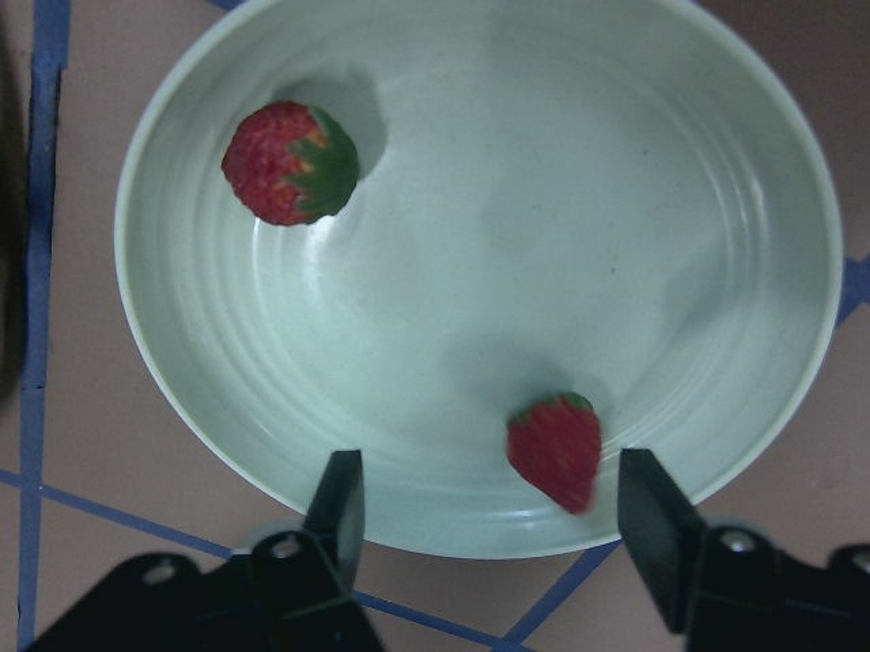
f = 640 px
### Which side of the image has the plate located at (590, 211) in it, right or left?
right

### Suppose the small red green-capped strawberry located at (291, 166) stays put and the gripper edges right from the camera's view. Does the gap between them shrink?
no

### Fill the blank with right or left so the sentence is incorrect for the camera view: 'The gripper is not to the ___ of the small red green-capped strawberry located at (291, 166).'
right

